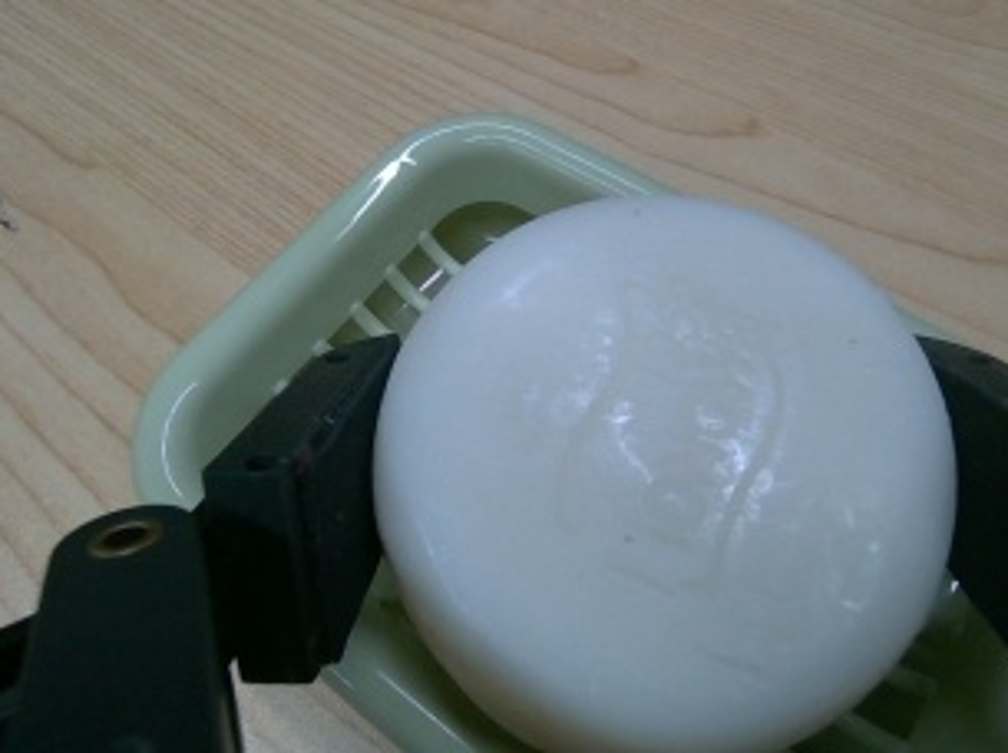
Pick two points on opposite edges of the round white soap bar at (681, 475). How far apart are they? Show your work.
Physical size ≈ 6.0 cm
Edges: (375, 475), (953, 475)
Apparent size = 953 − 375 = 578 px
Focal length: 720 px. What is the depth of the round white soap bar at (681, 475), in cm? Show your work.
Distance = focal length × physical size / apparent size = 720 × 6.0 / 578 = 7.5 cm
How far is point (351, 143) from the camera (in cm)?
16.4
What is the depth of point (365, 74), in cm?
17.3
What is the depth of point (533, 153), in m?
0.121
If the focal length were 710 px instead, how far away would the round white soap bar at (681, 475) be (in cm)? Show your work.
Distance = focal length × physical size / apparent size = 710 × 6.0 / 578 = 7.4 cm
